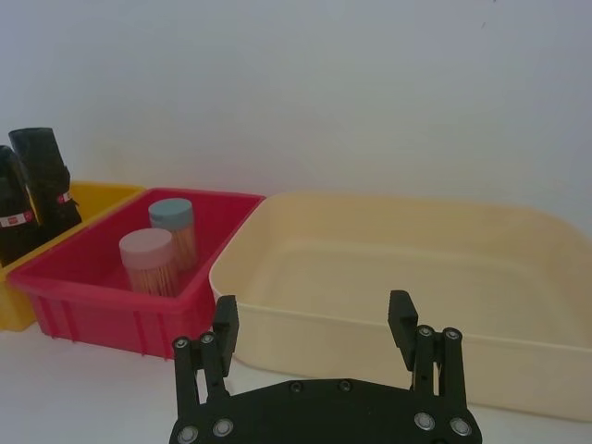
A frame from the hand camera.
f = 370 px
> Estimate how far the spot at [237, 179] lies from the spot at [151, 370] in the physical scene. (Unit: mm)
322 millimetres
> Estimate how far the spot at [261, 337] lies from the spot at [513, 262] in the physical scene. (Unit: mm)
359 millimetres
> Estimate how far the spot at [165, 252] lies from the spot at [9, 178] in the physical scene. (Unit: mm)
204 millimetres
